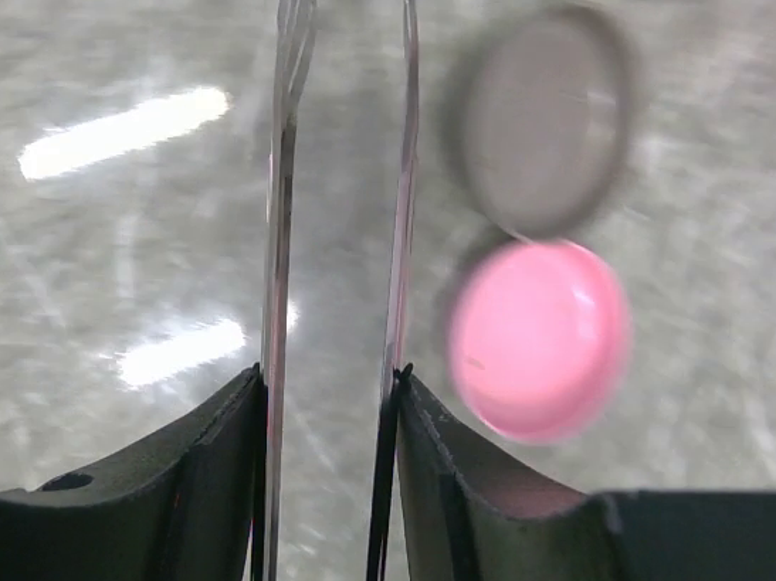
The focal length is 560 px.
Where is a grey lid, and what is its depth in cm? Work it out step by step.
Position in the image: (548, 108)
Edge pixels: (548, 12), (548, 235)
Span in the image = 235 - 12 = 223 px
Actual span ~ 11.5 cm
Depth = focal length * actual span / span in the image = 560 * 11.5 / 223 = 28.9 cm
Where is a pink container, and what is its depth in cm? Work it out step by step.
Position in the image: (539, 333)
Edge pixels: (533, 243), (547, 443)
Span in the image = sqrt((547 - 533)**2 + (443 - 243)**2) = 200 px
Actual span ~ 11.2 cm
Depth = focal length * actual span / span in the image = 560 * 11.2 / 200 = 31.4 cm
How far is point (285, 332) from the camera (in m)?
0.303
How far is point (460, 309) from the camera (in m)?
0.312
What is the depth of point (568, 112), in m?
0.292
